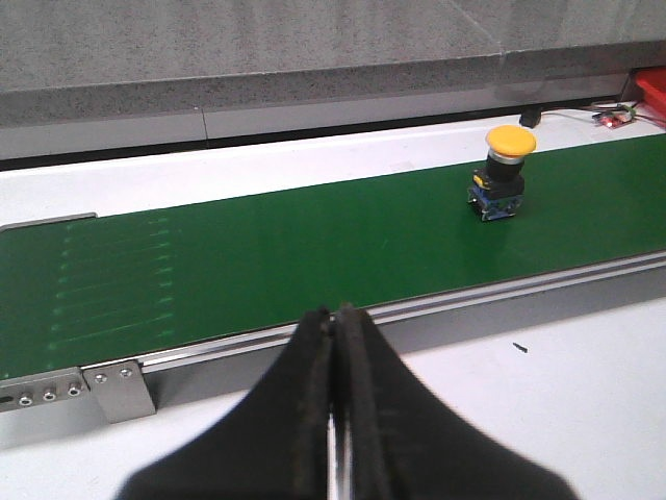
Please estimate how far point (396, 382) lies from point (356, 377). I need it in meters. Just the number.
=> 0.007
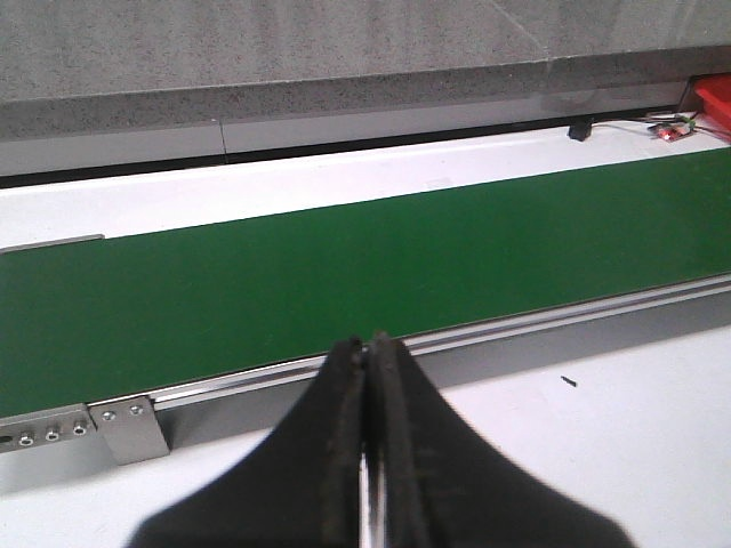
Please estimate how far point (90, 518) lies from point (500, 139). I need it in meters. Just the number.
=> 0.563
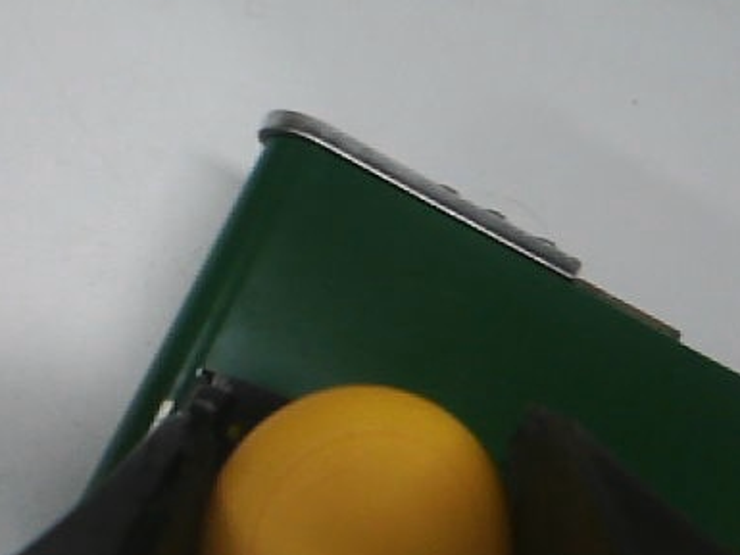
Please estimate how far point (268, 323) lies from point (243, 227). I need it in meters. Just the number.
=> 0.023
